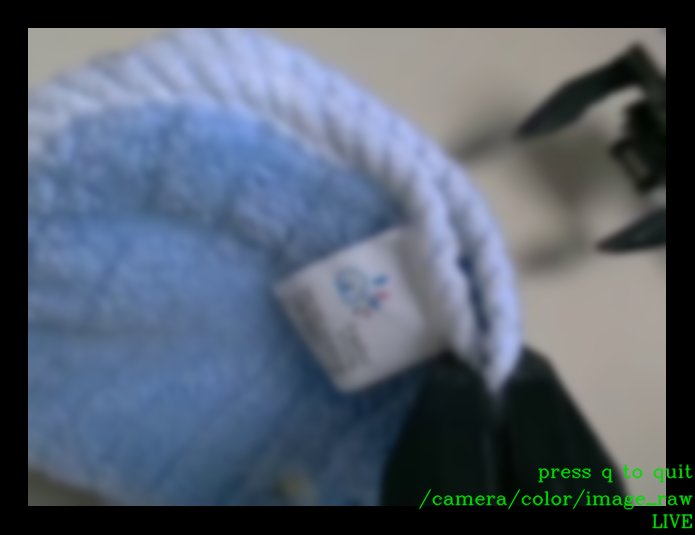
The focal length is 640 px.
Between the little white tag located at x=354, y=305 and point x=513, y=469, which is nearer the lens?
Point x=513, y=469 is closest.

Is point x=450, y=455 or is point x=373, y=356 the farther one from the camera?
The farther one is point x=373, y=356.

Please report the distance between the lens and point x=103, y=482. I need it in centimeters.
About 13.7 cm from the camera.

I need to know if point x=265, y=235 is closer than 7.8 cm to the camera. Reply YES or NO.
NO

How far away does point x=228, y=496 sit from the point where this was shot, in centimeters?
Looks like 13.5 cm.

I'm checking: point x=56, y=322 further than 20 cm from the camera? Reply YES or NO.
NO

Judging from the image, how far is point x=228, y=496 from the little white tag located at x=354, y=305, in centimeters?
Looks like 5.3 cm.

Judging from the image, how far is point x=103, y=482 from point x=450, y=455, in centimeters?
~8.7 cm

